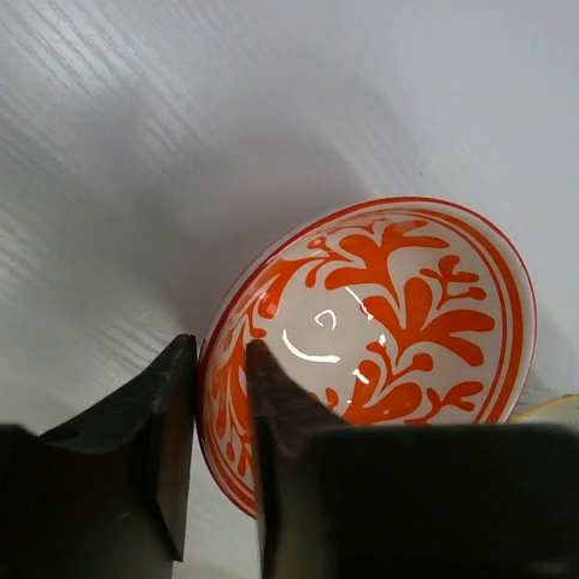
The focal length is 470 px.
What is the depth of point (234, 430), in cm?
14.8
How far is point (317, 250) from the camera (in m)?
0.164
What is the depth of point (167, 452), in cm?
8.3
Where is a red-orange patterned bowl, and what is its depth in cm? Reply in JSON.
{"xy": [392, 306], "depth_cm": 18.0}
